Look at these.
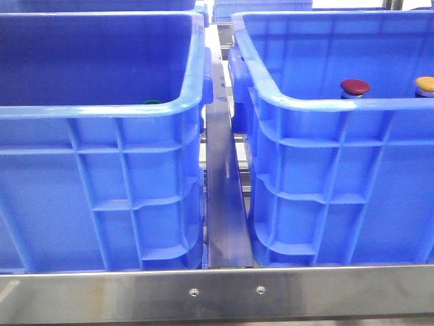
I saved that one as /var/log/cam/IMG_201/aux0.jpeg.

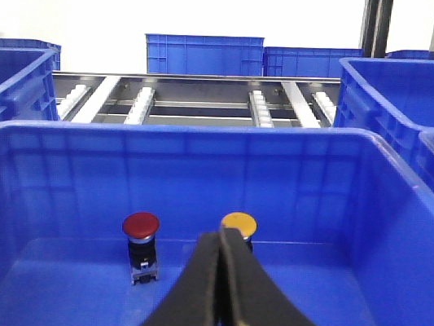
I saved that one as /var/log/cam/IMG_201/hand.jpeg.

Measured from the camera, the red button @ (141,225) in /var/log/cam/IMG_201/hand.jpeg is 430 mm away.
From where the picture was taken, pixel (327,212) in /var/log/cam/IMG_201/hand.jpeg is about 502 mm away.
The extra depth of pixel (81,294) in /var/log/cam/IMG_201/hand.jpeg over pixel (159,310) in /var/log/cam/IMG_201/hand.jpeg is 371 mm.
